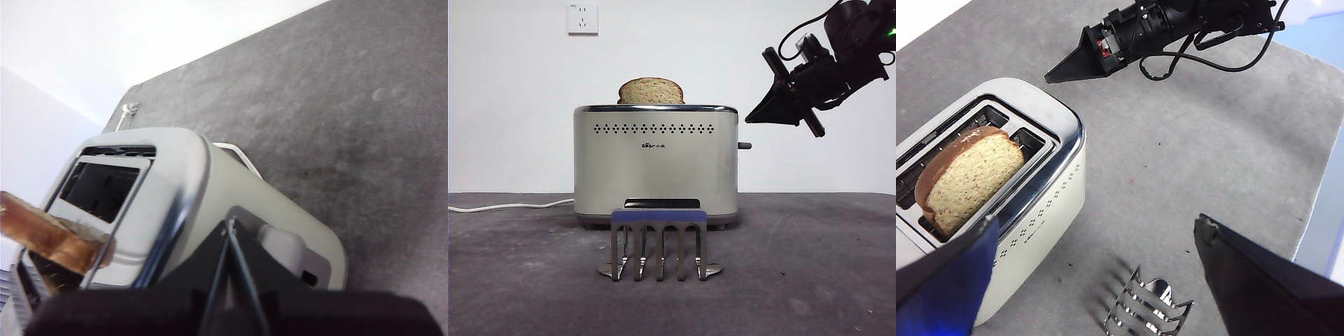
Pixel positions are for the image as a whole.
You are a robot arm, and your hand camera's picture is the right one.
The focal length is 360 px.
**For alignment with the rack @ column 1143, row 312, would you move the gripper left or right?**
right

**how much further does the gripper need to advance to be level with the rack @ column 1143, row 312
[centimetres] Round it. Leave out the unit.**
25

